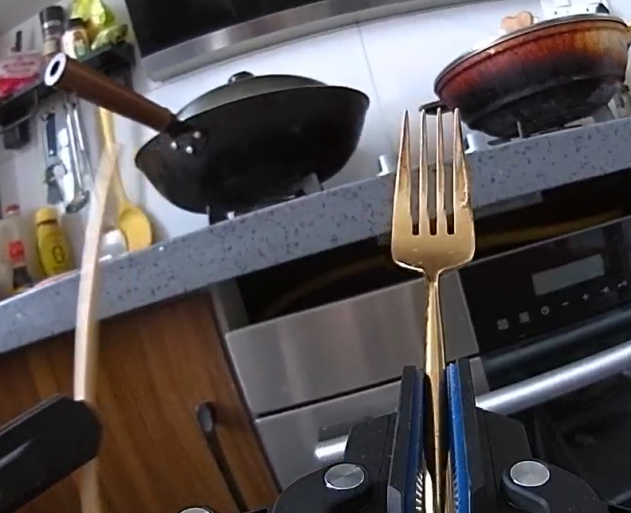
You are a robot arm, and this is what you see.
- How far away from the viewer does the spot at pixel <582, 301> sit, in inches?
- 15 inches.
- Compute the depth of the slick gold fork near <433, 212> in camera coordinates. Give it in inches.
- 6 inches.
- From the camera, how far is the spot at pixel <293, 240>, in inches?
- 14 inches.
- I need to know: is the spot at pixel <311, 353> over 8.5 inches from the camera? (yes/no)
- Yes.
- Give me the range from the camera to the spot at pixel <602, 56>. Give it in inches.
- 21 inches.
